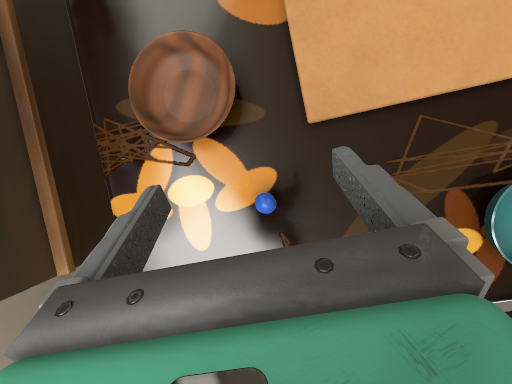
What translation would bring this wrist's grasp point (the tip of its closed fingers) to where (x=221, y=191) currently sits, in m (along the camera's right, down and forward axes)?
(-0.039, 0.007, 0.148)

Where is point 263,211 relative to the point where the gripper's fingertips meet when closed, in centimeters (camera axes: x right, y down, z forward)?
(1.5, 3.1, 12.5)

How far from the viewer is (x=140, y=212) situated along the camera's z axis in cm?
12.6

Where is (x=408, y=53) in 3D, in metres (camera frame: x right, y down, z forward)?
(0.176, -0.159, 0.268)

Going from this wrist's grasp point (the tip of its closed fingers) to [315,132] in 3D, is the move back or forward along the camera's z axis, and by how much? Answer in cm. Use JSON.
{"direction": "forward", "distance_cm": 13.6}

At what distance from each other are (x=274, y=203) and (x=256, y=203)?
21mm

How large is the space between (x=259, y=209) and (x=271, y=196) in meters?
0.021

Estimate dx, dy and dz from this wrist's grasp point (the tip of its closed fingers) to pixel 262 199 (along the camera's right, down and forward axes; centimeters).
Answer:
(1.4, 1.7, 12.2)

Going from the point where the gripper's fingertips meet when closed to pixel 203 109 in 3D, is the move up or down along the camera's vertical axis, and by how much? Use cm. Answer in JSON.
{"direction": "up", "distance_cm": 9.5}

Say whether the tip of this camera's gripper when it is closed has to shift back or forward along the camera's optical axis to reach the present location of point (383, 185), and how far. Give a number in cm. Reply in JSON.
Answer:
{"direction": "back", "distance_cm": 5.2}

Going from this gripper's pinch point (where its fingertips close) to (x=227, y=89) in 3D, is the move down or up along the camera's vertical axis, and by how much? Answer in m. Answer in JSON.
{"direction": "up", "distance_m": 0.115}

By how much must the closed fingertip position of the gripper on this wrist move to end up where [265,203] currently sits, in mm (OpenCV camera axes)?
(17, 21, 119)

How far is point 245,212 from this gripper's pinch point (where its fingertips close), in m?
0.151

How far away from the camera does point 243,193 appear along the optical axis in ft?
0.979

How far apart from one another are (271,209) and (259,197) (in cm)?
2.0

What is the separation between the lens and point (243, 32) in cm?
28.8

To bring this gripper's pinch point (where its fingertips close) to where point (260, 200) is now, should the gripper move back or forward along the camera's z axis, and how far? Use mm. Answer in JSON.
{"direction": "forward", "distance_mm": 122}

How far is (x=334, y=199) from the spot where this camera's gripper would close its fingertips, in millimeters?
174

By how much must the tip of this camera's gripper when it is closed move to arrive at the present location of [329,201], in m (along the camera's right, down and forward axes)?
(0.098, 0.020, 0.139)

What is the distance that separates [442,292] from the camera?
1.89 inches
